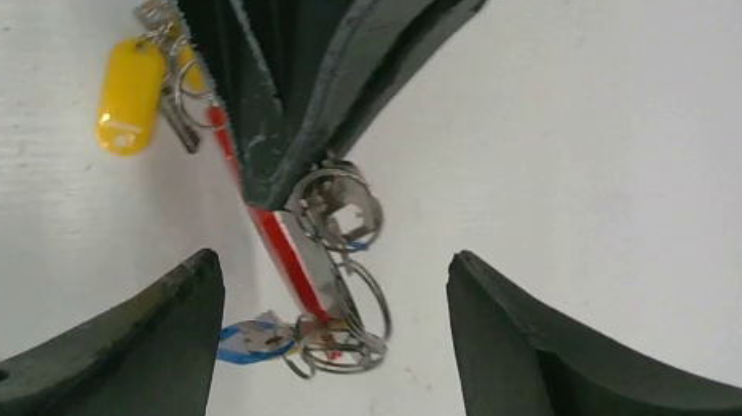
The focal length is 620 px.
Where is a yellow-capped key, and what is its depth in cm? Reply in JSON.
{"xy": [133, 85], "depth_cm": 24.5}
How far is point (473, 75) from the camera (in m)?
0.357
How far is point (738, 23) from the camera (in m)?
0.508
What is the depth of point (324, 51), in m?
0.117
